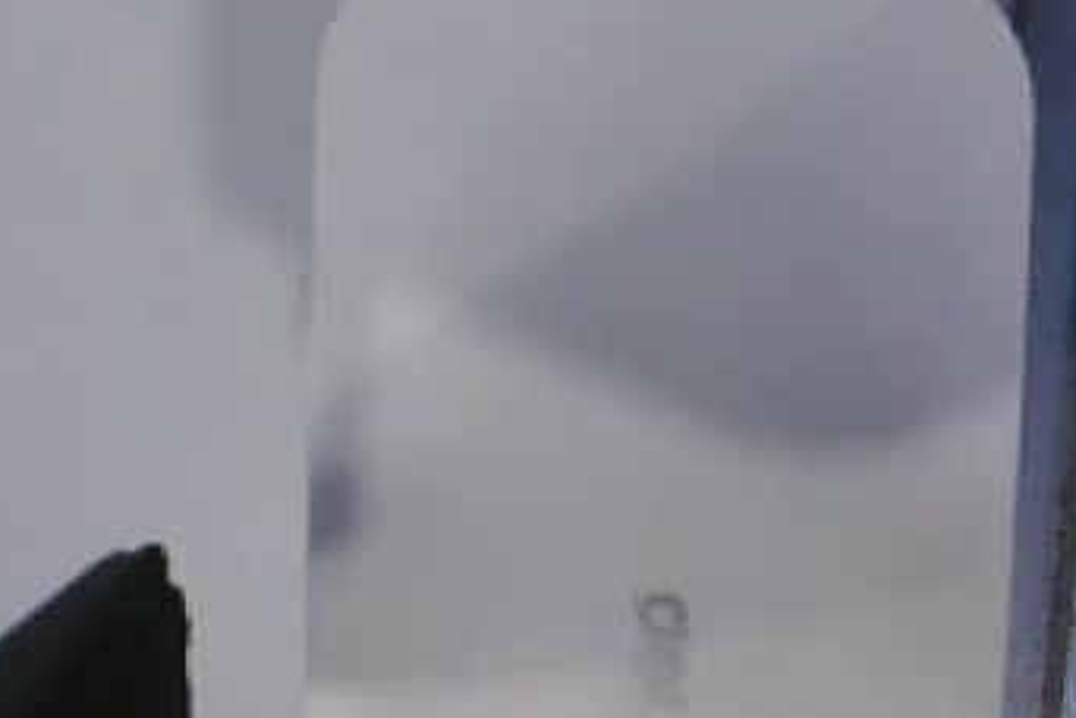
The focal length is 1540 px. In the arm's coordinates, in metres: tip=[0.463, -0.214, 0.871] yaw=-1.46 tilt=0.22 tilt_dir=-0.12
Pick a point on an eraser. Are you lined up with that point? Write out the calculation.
Eraser: pixel (671, 562)
Spot straight below the gripper: (618, 568)
Offset right in the image ≈ 0.005 m
Offset up in the image ≈ 0.000 m
Image right, in the arm's axes = (cos(yaw), sin(yaw)) = (cos(-1.46), sin(-1.46)) = (0.111, -0.994)
Image up, in the arm's axes = (-sin(yaw), cos(yaw)) = (0.994, 0.111)
Move = offset right × image right + offset up × image up = 0.005 × (0.111, -0.994) + 0.000 × (0.994, 0.111) = (0.001, -0.005) m
Goal = tip + move = (0.463, -0.214) + (0.001, -0.005) = (0.464, -0.219) m
Length of the move = √(0.001² + (-0.005)²) = 0.005 m
Lined up (within 0.02 m)? 0.005 < 0.02, so yes
